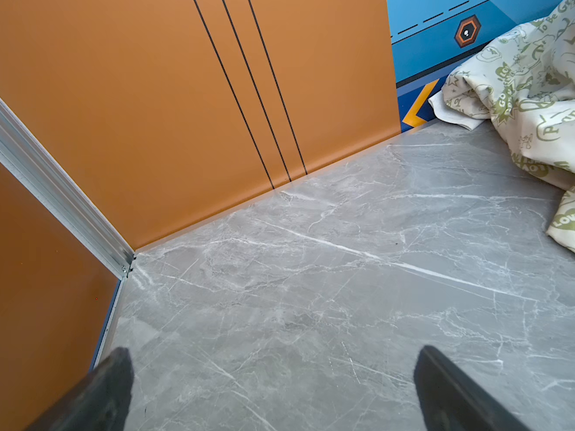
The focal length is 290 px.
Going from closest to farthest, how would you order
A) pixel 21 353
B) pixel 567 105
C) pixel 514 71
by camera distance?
1. pixel 567 105
2. pixel 21 353
3. pixel 514 71

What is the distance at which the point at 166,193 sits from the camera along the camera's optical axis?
0.555 meters

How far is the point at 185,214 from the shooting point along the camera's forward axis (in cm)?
58.9

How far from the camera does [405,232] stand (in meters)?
0.389

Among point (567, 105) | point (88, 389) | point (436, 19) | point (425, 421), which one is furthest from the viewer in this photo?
point (436, 19)

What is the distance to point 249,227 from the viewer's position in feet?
1.648

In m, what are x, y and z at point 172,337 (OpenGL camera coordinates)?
(-0.156, -0.152, -0.398)

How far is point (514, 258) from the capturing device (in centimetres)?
32.0

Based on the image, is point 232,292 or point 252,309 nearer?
point 252,309

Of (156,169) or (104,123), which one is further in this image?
(156,169)

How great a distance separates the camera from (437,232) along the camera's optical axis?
374mm

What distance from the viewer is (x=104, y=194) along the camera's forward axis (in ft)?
1.743

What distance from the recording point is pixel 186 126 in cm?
49.2

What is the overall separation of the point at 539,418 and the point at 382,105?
45.7cm

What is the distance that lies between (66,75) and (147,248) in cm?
31.1

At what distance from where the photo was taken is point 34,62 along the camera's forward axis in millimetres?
395

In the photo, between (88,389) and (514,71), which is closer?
(88,389)

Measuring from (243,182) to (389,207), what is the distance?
0.929ft

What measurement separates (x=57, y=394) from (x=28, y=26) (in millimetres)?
471

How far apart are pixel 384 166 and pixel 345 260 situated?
0.623ft

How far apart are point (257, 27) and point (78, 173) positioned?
0.385 meters

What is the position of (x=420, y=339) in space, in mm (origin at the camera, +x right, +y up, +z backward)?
(129, -112, -297)

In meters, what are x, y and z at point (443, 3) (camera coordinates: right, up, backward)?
(0.254, 0.323, -0.465)
